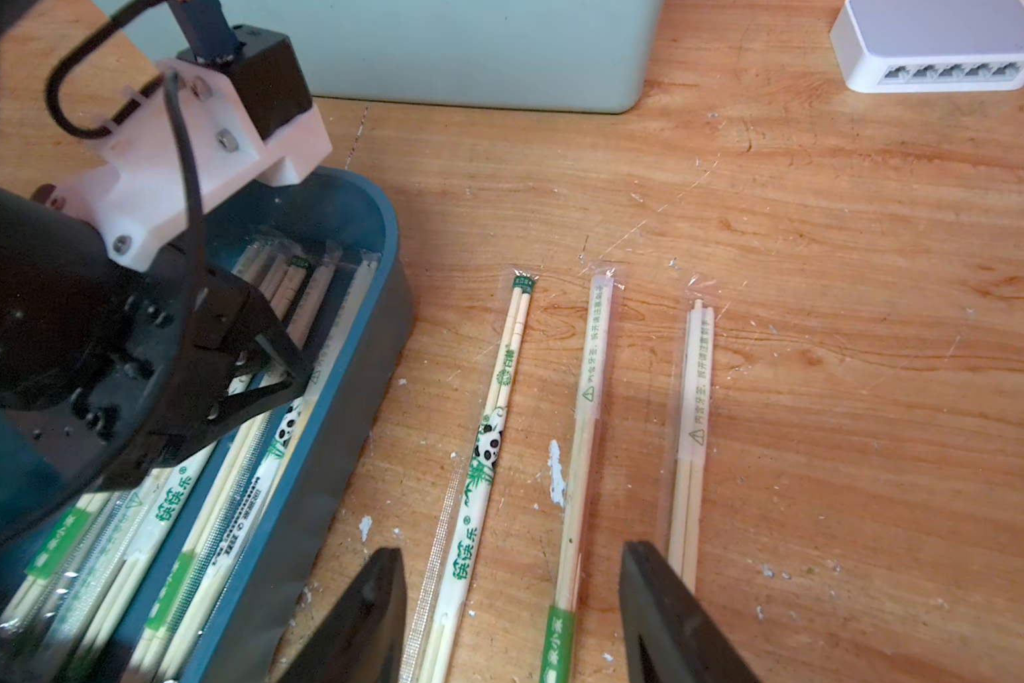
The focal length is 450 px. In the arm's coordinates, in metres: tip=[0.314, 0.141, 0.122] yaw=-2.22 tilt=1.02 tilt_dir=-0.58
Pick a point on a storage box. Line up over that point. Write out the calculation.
Storage box: pixel (461, 15)
Spot straight below the gripper: (542, 587)
Offset right in the image: about -0.038 m
Offset up in the image: about 0.271 m
Image right, in the arm's axes = (cos(yaw), sin(yaw)) = (cos(-2.22), sin(-2.22)) = (-0.605, -0.797)
Image up, in the arm's axes = (-sin(yaw), cos(yaw)) = (0.797, -0.605)
Move = offset right * image right + offset up * image up = -0.038 * (-0.605, -0.797) + 0.271 * (0.797, -0.605) = (0.239, -0.134) m
Goal = tip + move = (0.314, 0.141) + (0.239, -0.134) = (0.553, 0.007) m
Length of the move = sqrt(0.239^2 + (-0.134)^2) = 0.274 m
Lined up before the move (within 0.02 m)? 0.274 >= 0.02, so no
